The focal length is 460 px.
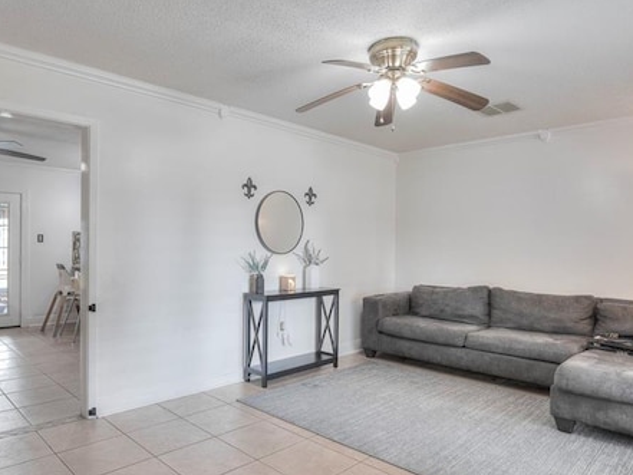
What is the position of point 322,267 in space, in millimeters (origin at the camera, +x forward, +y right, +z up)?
(5137, 52, -339)

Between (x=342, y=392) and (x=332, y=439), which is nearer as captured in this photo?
(x=332, y=439)

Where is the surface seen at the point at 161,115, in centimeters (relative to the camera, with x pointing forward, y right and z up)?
(366, -126, 98)

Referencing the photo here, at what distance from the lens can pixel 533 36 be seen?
2.80 meters

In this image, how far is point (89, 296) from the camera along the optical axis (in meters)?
3.23

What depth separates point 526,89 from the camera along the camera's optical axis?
3.71 m

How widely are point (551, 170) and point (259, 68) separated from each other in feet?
11.0

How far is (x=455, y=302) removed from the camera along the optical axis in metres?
5.13

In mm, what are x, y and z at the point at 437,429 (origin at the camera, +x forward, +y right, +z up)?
(3228, 824, -1332)

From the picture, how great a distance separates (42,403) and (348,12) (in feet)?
11.6

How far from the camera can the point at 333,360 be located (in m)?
4.70

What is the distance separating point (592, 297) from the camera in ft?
14.9

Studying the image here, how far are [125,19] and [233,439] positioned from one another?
8.61 feet

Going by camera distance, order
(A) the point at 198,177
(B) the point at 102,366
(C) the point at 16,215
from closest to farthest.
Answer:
(B) the point at 102,366 → (A) the point at 198,177 → (C) the point at 16,215

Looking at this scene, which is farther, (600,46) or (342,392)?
(342,392)

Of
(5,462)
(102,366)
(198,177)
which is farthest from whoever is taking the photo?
(198,177)

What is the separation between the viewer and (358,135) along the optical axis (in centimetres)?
521

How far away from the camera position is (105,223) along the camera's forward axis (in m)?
3.30

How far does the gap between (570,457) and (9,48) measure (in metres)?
4.29

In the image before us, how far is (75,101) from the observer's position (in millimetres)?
3156

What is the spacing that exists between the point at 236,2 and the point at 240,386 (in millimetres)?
3094

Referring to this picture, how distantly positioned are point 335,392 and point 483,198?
2.92m

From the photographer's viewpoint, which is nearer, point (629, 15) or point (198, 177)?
point (629, 15)
